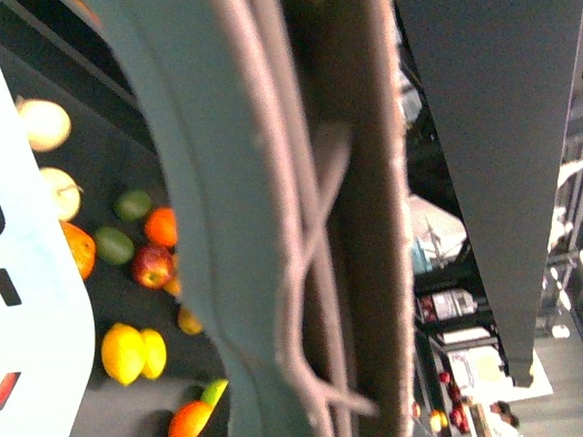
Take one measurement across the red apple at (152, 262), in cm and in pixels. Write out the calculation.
Real size ~ 7.3 cm
Endpoints: (152, 245), (152, 288)
Size in the image = 288 - 245 = 43 px
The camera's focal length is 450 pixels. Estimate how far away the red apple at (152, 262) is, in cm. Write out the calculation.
Distance from the camera = focal length * real size / size in the image = 450 * 7.3 / 43 = 76.4 cm
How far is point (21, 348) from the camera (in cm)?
24.2
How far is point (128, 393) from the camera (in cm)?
67.8
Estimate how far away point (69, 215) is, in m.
0.616
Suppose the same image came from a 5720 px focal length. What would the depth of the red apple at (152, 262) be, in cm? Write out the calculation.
Distance from the camera = focal length * real size / size in the image = 5720 * 7.3 / 43 = 971.1 cm
